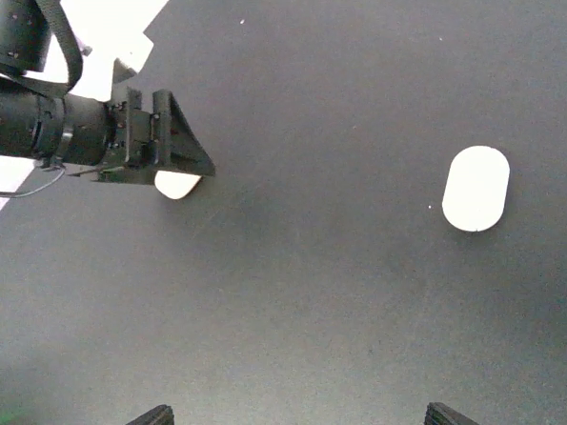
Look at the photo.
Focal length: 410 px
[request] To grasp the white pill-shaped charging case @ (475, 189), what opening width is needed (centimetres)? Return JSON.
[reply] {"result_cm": 4.1}
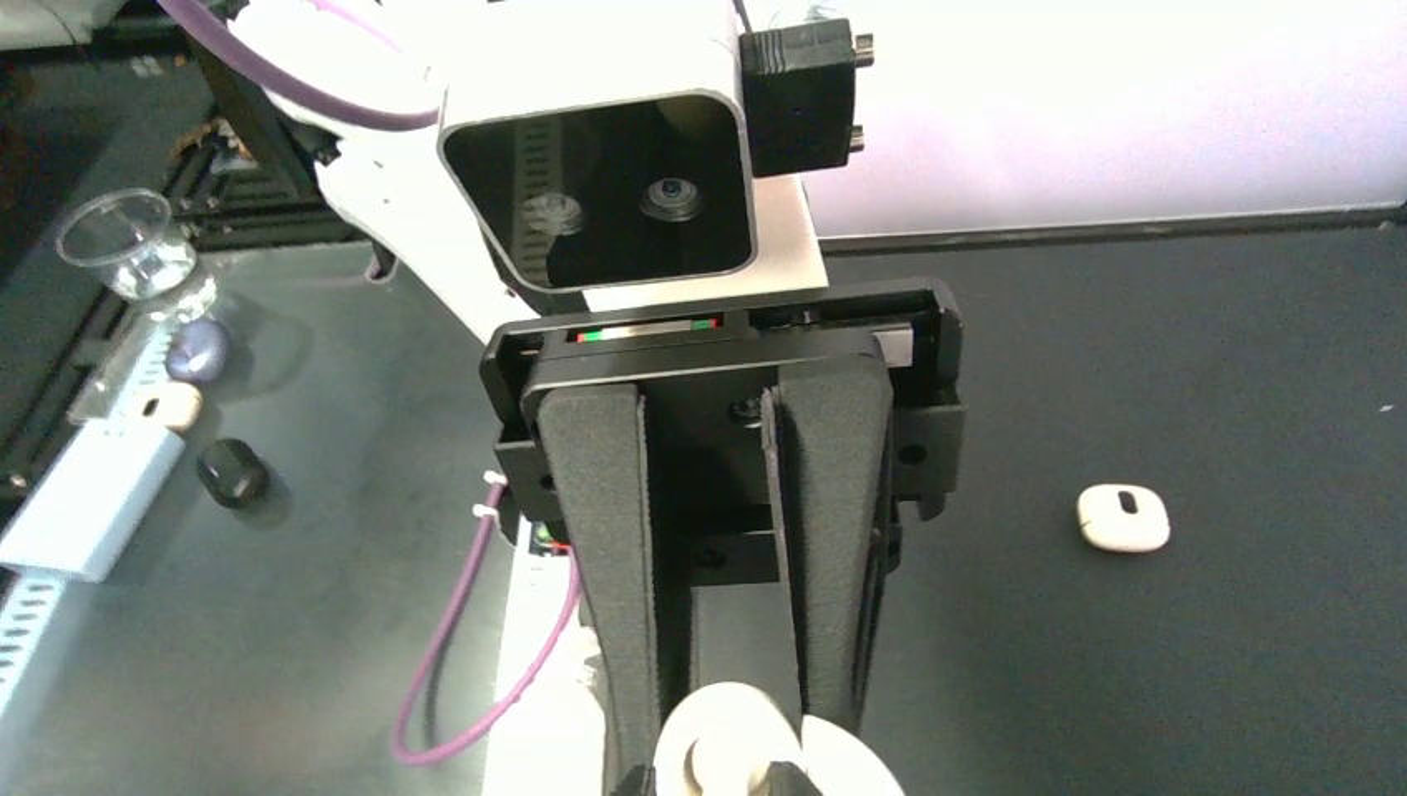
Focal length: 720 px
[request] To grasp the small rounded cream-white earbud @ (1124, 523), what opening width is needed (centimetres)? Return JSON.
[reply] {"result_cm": 5.6}
